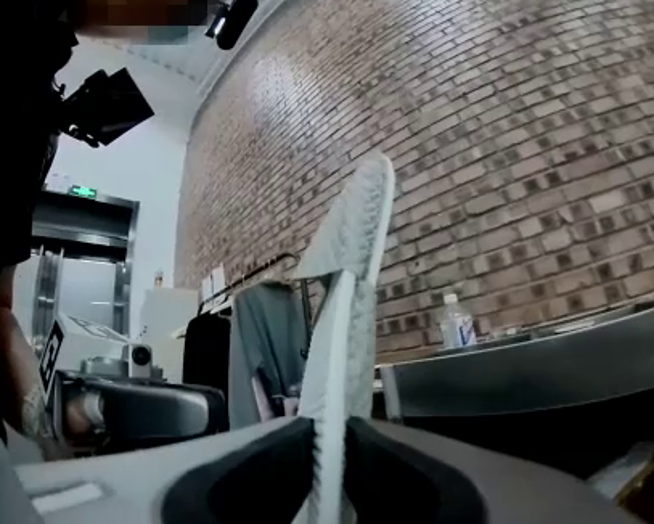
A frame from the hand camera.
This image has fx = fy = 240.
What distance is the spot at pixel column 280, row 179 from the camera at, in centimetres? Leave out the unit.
145.9
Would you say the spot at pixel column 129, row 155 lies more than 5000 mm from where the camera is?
no
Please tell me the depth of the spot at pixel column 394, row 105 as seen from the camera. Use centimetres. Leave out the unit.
99.3
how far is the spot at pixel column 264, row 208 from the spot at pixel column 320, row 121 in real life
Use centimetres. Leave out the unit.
61.1
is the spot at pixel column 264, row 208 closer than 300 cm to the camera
yes
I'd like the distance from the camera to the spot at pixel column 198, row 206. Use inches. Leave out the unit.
97.1
